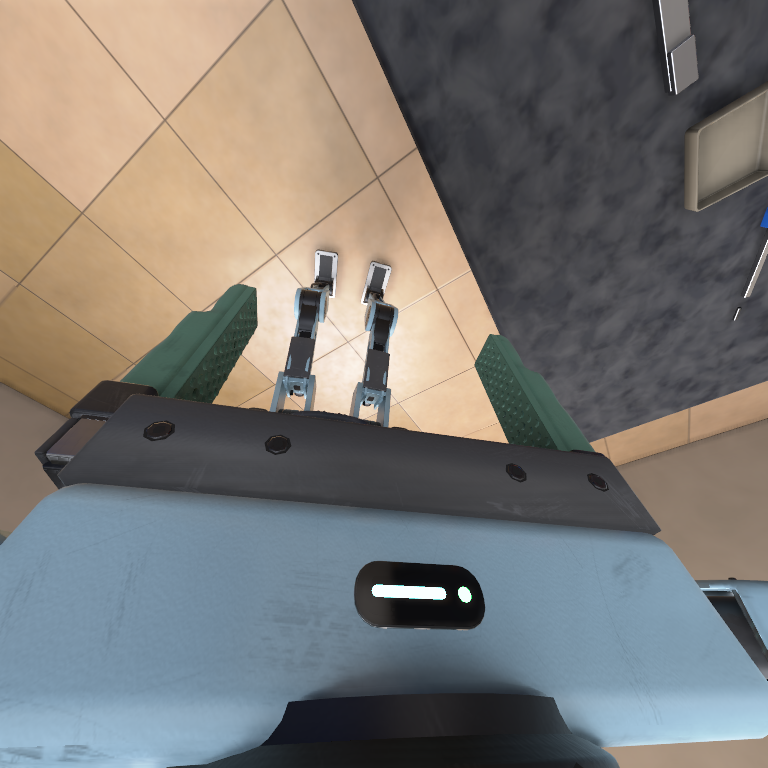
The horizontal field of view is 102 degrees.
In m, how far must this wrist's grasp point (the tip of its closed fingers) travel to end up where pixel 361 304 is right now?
1.320

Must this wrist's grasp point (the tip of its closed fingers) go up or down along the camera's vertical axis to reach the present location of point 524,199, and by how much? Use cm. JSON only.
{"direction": "up", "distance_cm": 26.7}

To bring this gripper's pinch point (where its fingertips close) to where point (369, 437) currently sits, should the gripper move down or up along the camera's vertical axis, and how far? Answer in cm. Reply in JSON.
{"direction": "down", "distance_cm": 3.8}

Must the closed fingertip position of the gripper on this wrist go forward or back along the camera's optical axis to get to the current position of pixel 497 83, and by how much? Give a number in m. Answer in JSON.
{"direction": "forward", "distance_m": 0.254}

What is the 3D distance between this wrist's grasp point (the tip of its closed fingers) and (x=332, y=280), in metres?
1.226

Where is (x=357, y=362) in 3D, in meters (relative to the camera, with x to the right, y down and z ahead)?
(-0.140, -0.114, 1.627)

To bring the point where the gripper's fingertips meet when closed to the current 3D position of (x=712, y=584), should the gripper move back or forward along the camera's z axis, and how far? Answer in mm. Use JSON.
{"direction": "forward", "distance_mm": 121}

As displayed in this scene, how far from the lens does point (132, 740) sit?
3.0cm

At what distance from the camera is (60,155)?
104.8 cm

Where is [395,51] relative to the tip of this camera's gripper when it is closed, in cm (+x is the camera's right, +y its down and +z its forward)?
(1.8, -38.8, 23.3)

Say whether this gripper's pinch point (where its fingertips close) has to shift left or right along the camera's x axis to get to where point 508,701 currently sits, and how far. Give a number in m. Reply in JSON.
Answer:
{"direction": "right", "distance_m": 0.018}

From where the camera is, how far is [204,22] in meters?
0.871

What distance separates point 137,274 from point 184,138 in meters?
0.589

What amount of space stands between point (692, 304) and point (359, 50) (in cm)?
112.3

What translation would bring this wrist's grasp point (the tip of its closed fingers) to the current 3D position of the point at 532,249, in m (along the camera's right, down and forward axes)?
(0.264, -0.209, 0.388)

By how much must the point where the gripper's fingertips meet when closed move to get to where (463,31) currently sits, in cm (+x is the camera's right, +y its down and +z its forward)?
(10.1, -40.3, 22.4)

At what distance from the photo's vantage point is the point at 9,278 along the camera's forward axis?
129.9 centimetres

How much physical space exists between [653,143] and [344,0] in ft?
3.161

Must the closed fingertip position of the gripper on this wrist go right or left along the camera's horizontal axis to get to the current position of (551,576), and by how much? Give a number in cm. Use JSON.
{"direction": "right", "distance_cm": 3.1}

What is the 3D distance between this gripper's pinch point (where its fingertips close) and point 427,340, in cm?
143.5
